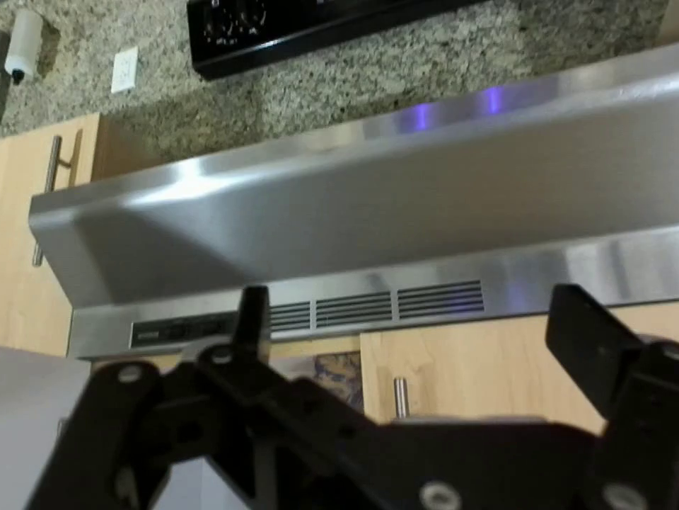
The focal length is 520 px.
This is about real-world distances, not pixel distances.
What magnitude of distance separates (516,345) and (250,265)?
277 millimetres

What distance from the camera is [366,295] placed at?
0.54m

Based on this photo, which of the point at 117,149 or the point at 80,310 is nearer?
the point at 80,310

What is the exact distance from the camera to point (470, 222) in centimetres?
48.4

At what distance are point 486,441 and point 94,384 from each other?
0.247 feet

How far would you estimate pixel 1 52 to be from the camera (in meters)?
1.31

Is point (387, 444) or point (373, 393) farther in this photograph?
point (373, 393)

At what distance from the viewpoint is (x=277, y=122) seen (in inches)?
40.17

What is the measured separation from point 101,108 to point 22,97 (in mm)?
290

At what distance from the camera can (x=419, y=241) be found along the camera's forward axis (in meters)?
0.51

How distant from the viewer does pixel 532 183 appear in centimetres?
44.5

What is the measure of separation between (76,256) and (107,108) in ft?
2.46

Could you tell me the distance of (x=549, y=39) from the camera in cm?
90.4

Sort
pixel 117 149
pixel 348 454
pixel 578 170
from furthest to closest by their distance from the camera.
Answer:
1. pixel 117 149
2. pixel 578 170
3. pixel 348 454

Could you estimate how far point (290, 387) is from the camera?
96mm

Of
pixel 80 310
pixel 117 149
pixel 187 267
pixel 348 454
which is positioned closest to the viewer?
pixel 348 454

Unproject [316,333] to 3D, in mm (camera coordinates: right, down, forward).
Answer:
(-25, 83, 546)

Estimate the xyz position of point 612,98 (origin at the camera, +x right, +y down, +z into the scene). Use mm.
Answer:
(197, -113, 386)

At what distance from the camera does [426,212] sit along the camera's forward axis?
47.7 centimetres

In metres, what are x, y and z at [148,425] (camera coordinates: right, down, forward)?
(-0.038, 0.033, 0.100)

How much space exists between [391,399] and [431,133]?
252 mm

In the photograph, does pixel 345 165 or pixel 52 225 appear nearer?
pixel 345 165

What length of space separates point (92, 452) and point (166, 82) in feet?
3.94
